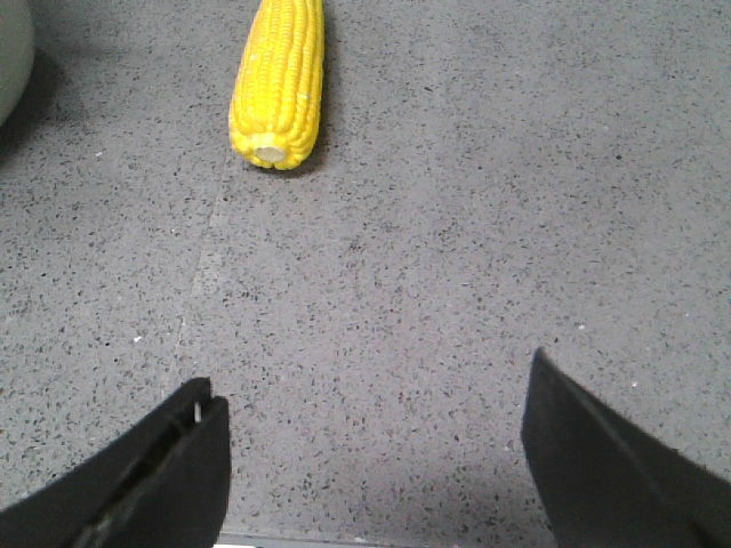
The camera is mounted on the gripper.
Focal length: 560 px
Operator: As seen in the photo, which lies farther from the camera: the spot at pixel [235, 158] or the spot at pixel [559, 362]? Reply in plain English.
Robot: From the camera's viewpoint, the farther of the spot at pixel [235, 158] and the spot at pixel [559, 362] is the spot at pixel [235, 158].
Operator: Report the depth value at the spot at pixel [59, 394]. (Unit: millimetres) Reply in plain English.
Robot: Looking through the camera, the spot at pixel [59, 394] is about 268 mm away.
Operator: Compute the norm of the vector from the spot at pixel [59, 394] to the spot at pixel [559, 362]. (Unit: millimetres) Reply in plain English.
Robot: The spot at pixel [59, 394] and the spot at pixel [559, 362] are 238 mm apart.
